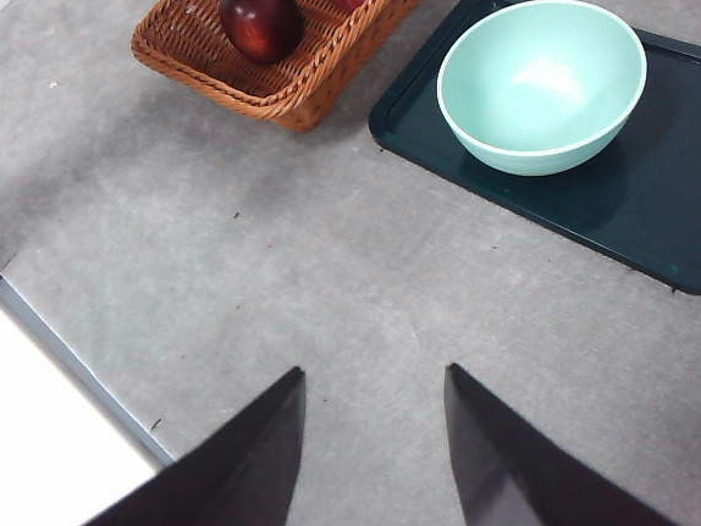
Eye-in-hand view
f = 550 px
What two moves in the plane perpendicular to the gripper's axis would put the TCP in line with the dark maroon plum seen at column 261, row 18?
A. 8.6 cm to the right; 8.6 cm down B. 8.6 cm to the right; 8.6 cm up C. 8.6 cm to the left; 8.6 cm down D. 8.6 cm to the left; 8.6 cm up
D. 8.6 cm to the left; 8.6 cm up
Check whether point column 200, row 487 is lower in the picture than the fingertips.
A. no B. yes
B. yes
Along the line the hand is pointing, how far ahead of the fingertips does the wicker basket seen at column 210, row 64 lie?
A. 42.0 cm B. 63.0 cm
A. 42.0 cm
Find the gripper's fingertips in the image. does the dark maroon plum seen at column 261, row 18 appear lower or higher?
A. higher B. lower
A. higher
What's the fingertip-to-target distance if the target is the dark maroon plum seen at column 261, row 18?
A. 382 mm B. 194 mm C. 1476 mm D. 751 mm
A. 382 mm
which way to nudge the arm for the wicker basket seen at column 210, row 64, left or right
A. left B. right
A. left
